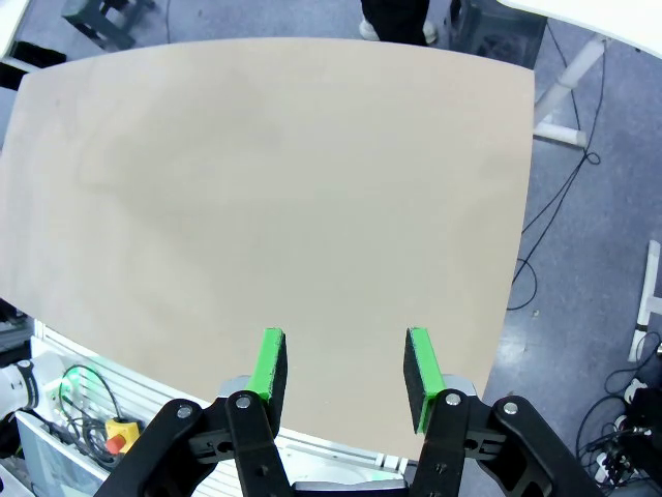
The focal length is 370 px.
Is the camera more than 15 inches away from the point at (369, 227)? Yes
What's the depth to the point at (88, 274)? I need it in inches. Approx. 24.2 inches
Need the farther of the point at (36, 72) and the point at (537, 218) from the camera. The point at (537, 218)
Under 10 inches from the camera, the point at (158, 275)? No
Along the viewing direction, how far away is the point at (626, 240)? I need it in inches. Approx. 46.1 inches
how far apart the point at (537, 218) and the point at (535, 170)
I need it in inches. Approx. 7.3 inches
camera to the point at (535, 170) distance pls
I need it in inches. Approx. 49.2 inches
